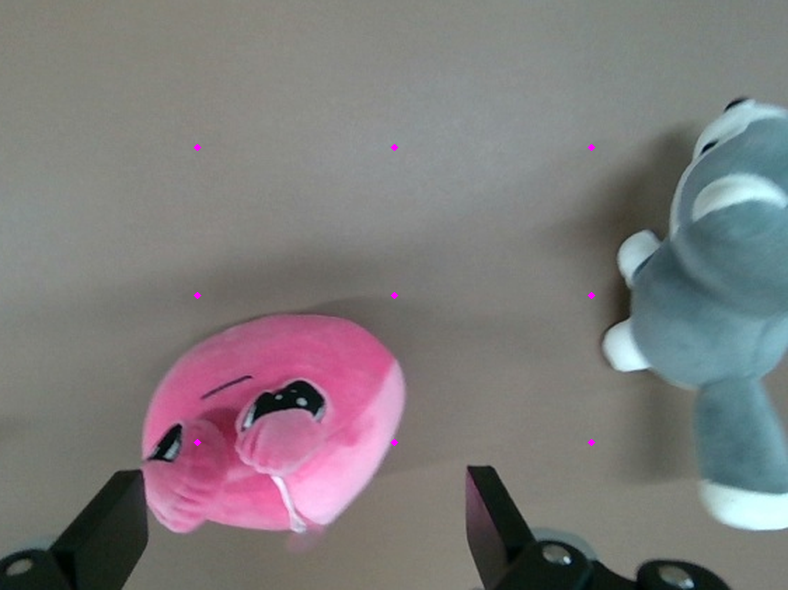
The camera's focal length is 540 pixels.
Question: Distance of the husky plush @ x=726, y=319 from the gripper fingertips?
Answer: Approximately 0.315 meters.

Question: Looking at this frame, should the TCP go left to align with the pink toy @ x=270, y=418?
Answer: Yes.

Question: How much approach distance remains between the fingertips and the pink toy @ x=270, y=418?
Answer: Approximately 0.111 meters.

